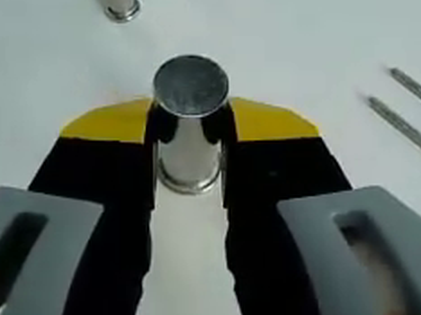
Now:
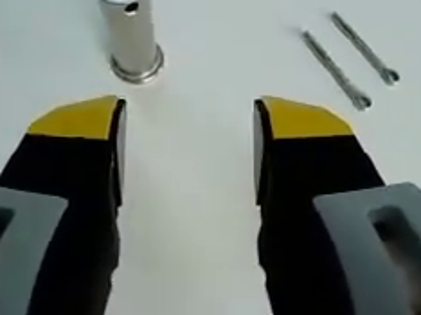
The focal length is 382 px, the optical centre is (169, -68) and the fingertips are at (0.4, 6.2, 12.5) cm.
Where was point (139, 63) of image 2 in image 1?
[196, 175]
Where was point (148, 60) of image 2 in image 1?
[207, 166]
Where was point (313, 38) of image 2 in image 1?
[380, 101]
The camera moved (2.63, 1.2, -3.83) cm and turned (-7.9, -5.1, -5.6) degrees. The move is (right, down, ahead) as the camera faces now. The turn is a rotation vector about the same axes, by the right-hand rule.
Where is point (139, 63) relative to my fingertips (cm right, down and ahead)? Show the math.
Match in image 1: (196, 175)
Lens distortion: significant, but it mostly cancels in the depth
Without the rotation = (196, 175) rotated by (7.9, 5.1, 5.6) degrees = (207, 111)
Parallax in x = 207 - 139 = 68 px
Pixels from centre = 207 - 169 = 38 px
Depth = (focal length * move right - pixels from centre * move ahead) / parallax = (382 * 2.63 - 38 * (-3.83)) / 68 = (1004.66 - (-145.54)) / 68 = 1150.2 / 68 = 16.9 cm
Right of the camera: about -1.4 cm
Down from the camera: about 6.1 cm
From the fingertips = (right, down, depth) - fingertips = (-1.4, 6.1, 16.9) - (0.4, 6.2, 12.5) = (-1.8, -0.1, 4.4) cm
If I closed now, would that point be between the fingertips? no
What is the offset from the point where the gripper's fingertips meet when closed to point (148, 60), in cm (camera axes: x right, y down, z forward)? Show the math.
Match in image 1: (207, 166)
Lens distortion: significant, but it mostly cancels in the depth
Without the rotation = (207, 166) rotated by (7.9, 5.1, 5.6) degrees = (219, 105)
Parallax in x = 219 - 148 = 71 px
Pixels from centre = 219 - 169 = 50 px
Depth = (focal length * move right - pixels from centre * move ahead) / parallax = (382 * 2.63 - 50 * (-3.83)) / 71 = (1004.66 - (-191.5)) / 71 = 1196.16 / 71 = 16.8 cm
Right of the camera: about -0.9 cm
Down from the camera: about 5.9 cm
From the fingertips = (right, down, depth) - fingertips = (-0.9, 5.9, 16.8) - (0.4, 6.2, 12.5) = (-1.3, -0.3, 4.3) cm
If I closed now, would that point be between the fingertips? no
